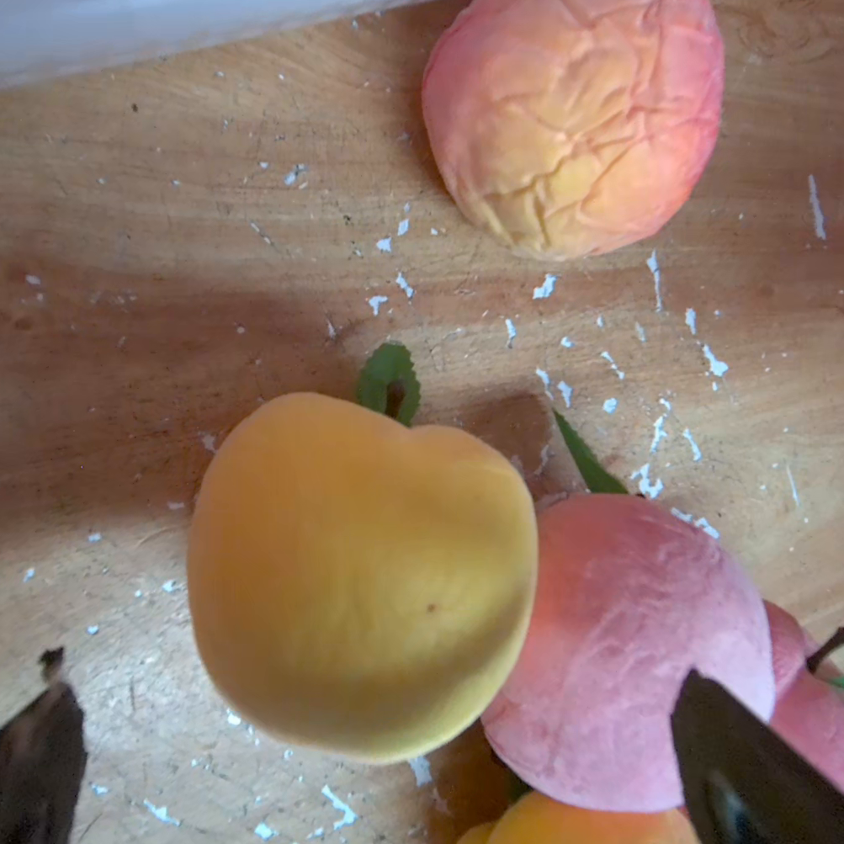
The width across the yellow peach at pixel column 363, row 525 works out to 7.0 cm.
